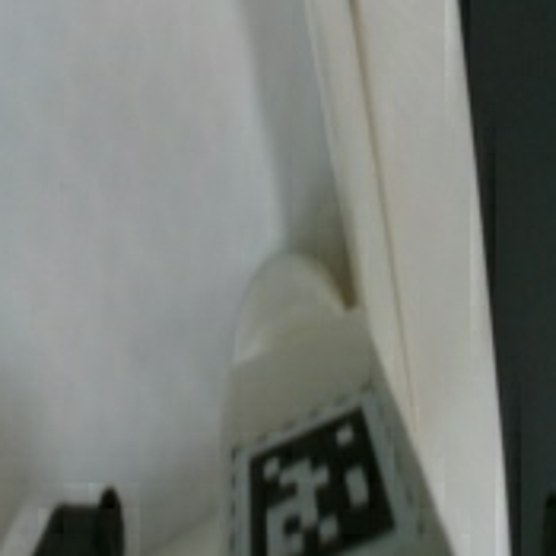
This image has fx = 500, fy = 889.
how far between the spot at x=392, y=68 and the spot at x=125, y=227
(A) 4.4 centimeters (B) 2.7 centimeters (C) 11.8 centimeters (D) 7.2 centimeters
(D) 7.2 centimeters
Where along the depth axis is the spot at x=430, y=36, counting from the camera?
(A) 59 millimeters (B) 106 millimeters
(B) 106 millimeters
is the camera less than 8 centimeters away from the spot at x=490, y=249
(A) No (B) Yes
(A) No
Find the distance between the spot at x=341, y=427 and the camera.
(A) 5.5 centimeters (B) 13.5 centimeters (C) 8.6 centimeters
(C) 8.6 centimeters
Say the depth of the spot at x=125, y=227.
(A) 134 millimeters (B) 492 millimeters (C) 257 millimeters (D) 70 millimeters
(A) 134 millimeters
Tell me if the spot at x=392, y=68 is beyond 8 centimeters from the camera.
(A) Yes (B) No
(A) Yes
